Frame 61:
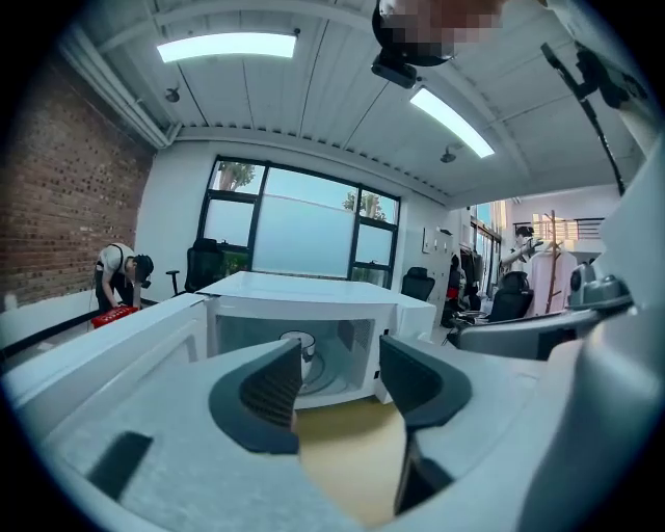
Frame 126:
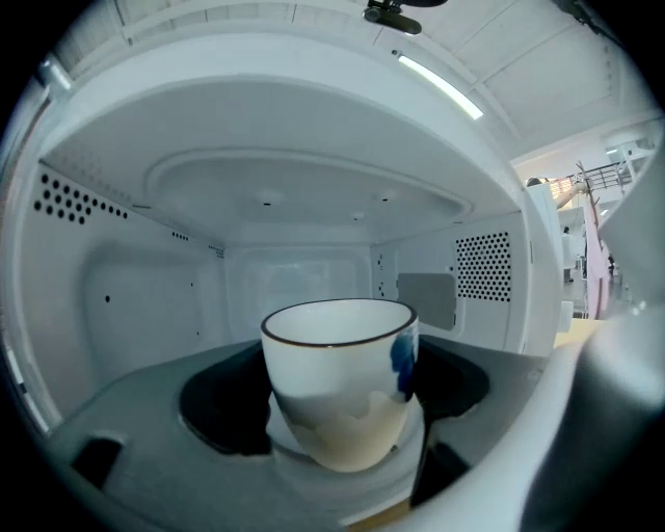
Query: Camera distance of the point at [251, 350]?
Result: Around 0.07 metres.
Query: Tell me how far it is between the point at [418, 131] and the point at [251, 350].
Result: Around 0.14 metres.
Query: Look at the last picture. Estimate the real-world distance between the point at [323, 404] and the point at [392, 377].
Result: Around 0.03 metres.
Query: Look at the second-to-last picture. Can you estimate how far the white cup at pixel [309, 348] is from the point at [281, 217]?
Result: Around 2.48 metres.
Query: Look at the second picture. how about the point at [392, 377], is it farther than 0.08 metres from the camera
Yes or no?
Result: No.
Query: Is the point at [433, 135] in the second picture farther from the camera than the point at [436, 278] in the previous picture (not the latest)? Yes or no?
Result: No.
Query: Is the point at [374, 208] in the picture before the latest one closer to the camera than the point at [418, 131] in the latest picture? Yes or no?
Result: No.
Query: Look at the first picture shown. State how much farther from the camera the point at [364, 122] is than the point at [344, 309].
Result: Around 1.33 metres.
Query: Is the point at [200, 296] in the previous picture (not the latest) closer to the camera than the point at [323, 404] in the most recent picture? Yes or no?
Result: No.
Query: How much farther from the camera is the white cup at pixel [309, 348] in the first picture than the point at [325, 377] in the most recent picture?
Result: 0.23 metres.
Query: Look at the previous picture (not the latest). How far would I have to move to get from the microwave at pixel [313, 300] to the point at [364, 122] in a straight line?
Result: Around 2.37 metres.
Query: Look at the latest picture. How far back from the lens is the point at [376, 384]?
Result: Around 0.05 metres.
